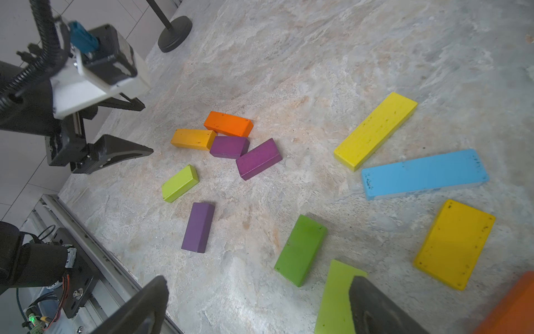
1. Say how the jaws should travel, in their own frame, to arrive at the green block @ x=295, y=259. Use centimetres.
It's 3.6 centimetres to the right, 6.7 centimetres down and 7.3 centimetres forward.
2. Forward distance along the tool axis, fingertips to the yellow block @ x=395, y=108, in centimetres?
Still 15.1 centimetres.
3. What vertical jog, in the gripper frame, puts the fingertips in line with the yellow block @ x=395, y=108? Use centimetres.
Move the gripper 5.9 centimetres up.
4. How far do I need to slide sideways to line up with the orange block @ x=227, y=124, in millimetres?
It comes to 54 millimetres to the left.
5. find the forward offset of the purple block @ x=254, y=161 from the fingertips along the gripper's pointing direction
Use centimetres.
The purple block @ x=254, y=161: 17.4 centimetres.
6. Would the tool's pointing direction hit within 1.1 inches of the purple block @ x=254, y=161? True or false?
true
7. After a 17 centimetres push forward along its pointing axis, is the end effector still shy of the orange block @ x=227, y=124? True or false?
true
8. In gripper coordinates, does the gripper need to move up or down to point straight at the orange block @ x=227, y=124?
Go up.
